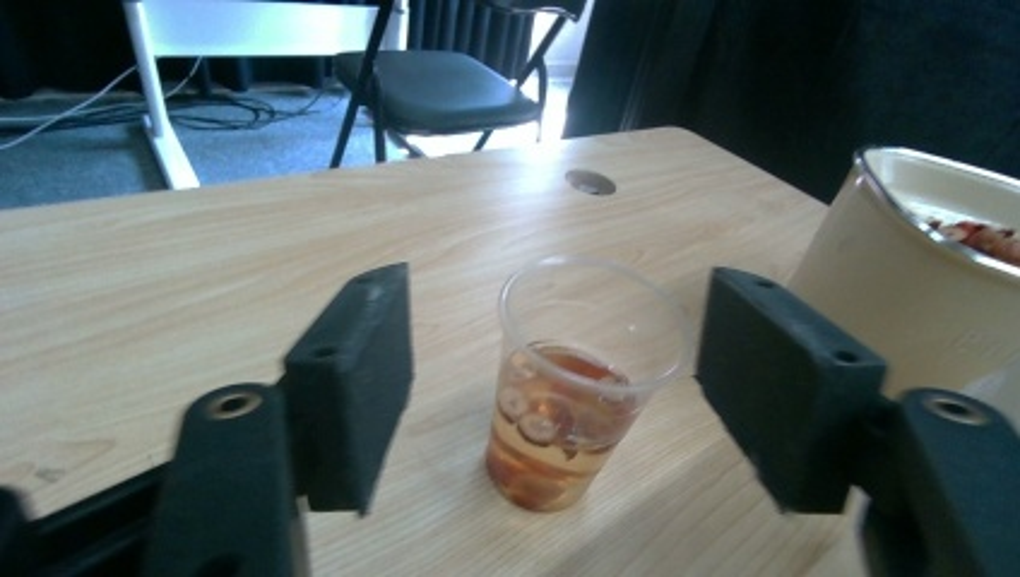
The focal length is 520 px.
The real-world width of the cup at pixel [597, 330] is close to 6 cm.
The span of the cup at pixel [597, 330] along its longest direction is 10 cm.
